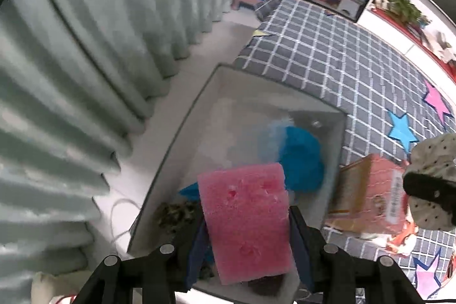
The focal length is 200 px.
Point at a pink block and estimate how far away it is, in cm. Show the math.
Pixel: (245, 203)
Endpoints: (208, 230), (288, 215)
Size in pixels = √((288 − 208)² + (230 − 215)²) = 81 px
Actual size ≈ 4.4 cm
Distance from the camera = focal length × actual size ÷ size in pixels = 200 × 4.4 ÷ 81 = 10.9 cm
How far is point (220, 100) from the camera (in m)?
0.34
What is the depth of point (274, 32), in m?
0.41
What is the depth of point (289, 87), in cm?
25.8
